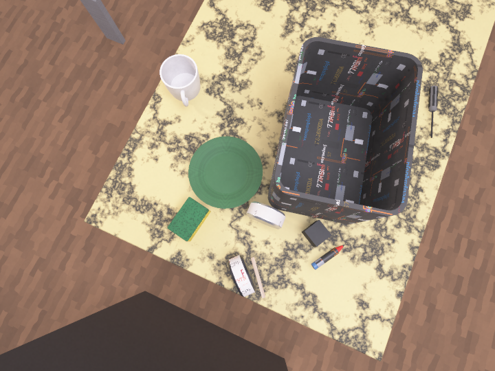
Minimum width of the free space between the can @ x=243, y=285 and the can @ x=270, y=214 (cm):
8.5 centimetres
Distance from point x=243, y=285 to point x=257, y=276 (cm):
7.9 centimetres
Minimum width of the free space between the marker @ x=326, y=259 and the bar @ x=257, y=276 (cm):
12.1 centimetres
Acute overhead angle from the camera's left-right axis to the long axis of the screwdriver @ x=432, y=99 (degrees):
81°
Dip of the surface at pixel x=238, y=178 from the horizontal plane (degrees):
0°
